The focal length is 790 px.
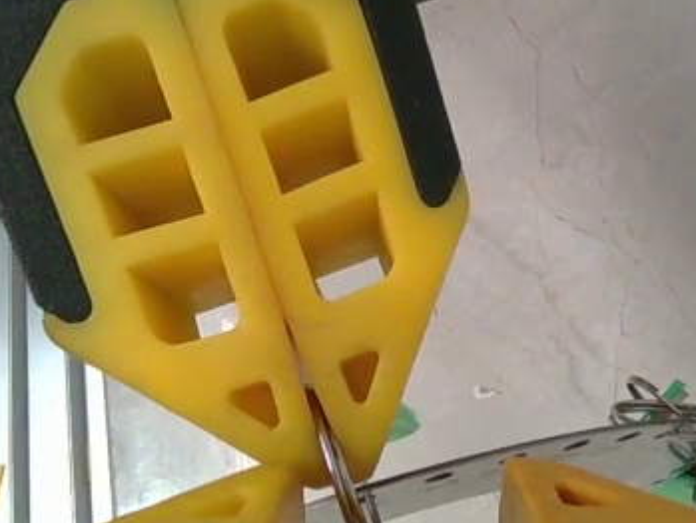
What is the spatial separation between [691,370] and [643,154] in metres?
0.095

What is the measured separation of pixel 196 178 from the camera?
8.7 centimetres

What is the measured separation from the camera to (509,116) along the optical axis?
0.358m

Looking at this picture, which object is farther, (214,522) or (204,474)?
(204,474)

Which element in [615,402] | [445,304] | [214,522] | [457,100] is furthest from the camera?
[457,100]

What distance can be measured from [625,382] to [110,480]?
8.61 inches

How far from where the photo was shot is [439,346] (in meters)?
0.328

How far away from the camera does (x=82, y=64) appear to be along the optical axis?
0.085 meters

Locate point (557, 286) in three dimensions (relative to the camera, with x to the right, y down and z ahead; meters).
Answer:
(0.087, 0.010, 0.323)

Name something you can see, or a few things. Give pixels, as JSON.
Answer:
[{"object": "keyring", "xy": [340, 472]}]

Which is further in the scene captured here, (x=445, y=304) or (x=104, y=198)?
(x=445, y=304)

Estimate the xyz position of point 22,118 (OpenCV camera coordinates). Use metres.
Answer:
(-0.035, -0.015, 0.085)

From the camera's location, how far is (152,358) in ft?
0.295

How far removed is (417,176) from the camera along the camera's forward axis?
0.290ft

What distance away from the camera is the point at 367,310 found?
91 millimetres

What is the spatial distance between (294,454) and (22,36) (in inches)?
2.18

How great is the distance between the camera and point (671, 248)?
315mm

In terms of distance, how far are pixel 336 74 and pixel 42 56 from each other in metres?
0.031
